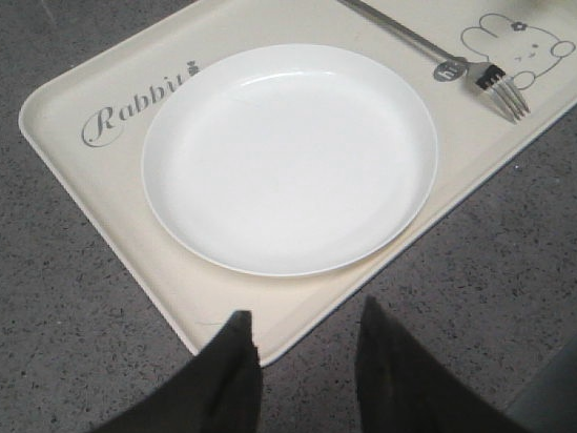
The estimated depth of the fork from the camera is 13.8 inches.
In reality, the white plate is 7.2 inches wide.
